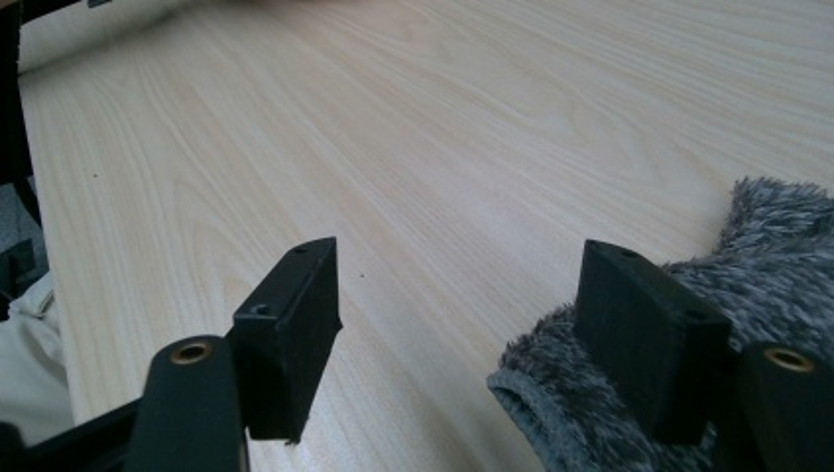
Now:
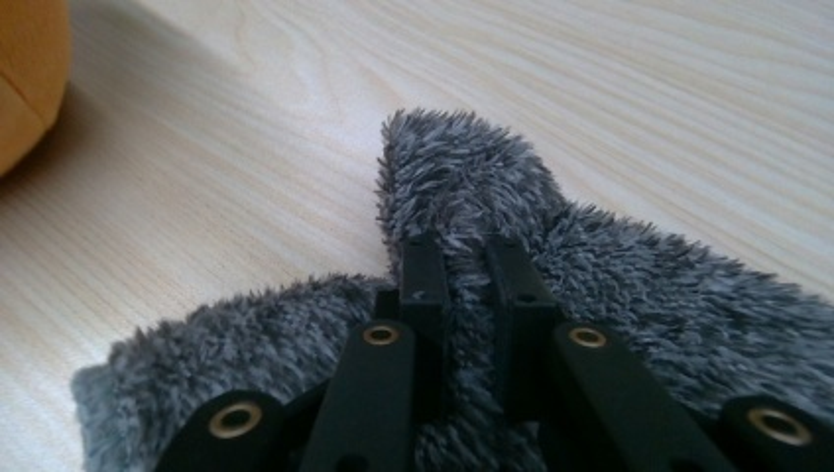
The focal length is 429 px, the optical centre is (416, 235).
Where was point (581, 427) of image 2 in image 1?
on the gripper
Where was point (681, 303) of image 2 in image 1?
out of view
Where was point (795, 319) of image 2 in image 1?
out of view
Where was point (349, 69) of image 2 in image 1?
[665, 147]
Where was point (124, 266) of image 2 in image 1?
[503, 263]
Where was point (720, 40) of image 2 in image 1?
out of view
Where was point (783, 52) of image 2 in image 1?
out of view
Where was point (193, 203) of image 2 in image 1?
[549, 229]
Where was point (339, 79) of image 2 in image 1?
[657, 153]
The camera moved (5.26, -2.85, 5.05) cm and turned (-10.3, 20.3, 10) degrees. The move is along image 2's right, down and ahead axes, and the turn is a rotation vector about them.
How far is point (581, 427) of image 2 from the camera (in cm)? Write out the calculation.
In image 1: it moves with the camera, so can't triangulate
Depth: about 5.5 cm
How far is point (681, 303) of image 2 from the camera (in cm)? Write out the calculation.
In image 1: out of view, so can't triangulate
Depth: about 9.1 cm
